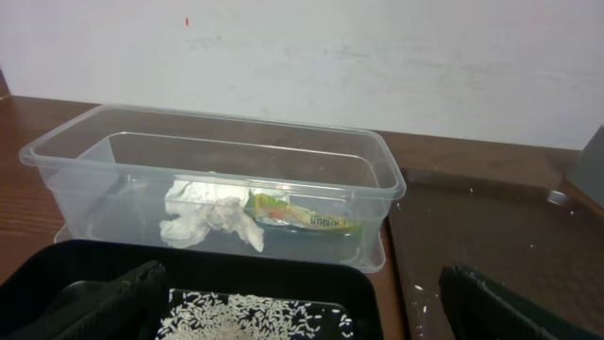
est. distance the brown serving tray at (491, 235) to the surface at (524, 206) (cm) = 10.9
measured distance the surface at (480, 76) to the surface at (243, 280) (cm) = 56.3
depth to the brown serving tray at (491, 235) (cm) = 37.5
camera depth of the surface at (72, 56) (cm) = 55.0
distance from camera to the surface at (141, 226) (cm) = 27.3
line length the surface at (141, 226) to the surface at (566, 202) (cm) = 56.2
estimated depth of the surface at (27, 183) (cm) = 37.1
